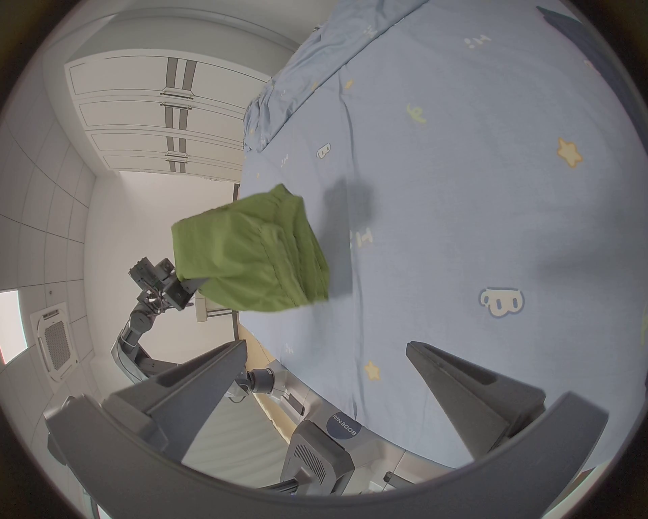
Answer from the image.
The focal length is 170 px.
estimated depth of pixel <352, 392>:
12.0 inches.
distance camera to pixel <192, 151>:
50.4 inches.
nearer item, pixel <201, 334> vs pixel <422, 126>:
Pixel <422, 126>.
real distance pixel <365, 157> to pixel <422, 126>:
4.6 inches.
farther target (pixel <281, 271>, pixel <335, 188>):
Pixel <335, 188>.
